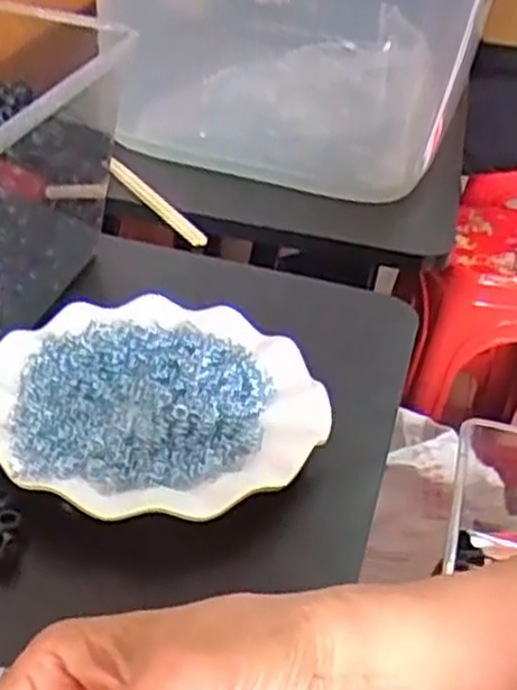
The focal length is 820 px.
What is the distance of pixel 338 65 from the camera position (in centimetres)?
75.4

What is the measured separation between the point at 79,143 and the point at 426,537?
814mm

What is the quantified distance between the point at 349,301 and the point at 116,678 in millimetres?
435

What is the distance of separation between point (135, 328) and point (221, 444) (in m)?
0.11

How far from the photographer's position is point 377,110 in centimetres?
81.4

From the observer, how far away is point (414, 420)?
1232 mm

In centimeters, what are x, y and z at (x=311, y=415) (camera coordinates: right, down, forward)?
(2.9, 4.0, 44.6)

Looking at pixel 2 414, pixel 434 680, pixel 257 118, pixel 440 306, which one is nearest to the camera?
pixel 434 680

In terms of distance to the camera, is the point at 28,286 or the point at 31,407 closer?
the point at 31,407

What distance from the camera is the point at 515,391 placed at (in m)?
1.72

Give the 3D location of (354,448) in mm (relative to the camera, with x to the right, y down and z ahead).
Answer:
(52, 57, 443)

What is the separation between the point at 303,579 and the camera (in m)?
0.42

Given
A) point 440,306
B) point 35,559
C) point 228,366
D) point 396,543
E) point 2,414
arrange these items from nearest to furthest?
point 35,559
point 2,414
point 228,366
point 396,543
point 440,306

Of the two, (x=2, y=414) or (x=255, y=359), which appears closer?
(x=2, y=414)

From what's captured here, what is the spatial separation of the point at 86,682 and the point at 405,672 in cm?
12.0

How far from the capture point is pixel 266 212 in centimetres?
79.6

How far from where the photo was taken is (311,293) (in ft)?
2.06

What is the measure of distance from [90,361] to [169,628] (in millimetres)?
270

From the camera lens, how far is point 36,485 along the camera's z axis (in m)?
0.39

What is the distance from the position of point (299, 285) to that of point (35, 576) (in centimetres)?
31.6

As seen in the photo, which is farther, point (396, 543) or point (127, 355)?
point (396, 543)

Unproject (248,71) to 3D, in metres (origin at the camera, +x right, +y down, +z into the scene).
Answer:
(-0.010, -0.234, 0.782)

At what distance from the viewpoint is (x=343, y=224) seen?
2.577 feet
